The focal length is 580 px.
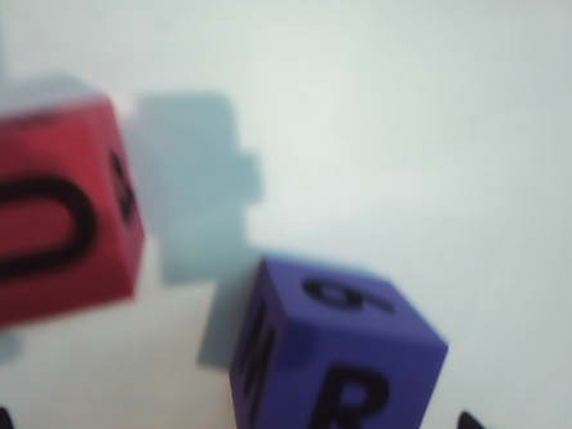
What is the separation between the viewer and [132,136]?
0.194 metres

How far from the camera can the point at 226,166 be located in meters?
0.202

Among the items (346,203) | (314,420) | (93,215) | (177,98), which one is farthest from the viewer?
(346,203)

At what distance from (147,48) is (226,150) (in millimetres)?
42

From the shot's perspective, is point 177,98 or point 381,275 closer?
point 177,98

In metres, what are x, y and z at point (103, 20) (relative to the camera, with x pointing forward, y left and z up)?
(0.183, 0.057, 0.061)

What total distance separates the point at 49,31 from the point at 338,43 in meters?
0.093

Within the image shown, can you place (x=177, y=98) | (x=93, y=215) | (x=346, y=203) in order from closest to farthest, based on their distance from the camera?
(x=93, y=215)
(x=177, y=98)
(x=346, y=203)

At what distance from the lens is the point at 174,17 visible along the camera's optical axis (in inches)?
7.33

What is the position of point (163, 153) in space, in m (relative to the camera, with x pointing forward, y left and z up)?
(0.197, 0.041, 0.021)

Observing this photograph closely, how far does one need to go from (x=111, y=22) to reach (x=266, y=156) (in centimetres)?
6.6

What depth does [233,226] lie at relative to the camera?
0.685 ft

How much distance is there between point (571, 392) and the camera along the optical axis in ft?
0.844

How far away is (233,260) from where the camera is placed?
212 mm

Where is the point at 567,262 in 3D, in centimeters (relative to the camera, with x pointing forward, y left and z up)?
(23.8, -11.4, -1.9)

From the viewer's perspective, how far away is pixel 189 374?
22.2 cm

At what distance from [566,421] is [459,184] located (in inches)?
4.93

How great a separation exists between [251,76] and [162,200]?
0.052 metres

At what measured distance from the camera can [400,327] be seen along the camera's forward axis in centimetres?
17.6

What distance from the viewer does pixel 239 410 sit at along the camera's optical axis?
0.194 m

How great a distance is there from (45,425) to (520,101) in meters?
0.211

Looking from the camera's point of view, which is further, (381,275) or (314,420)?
(381,275)

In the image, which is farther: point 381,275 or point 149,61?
point 381,275
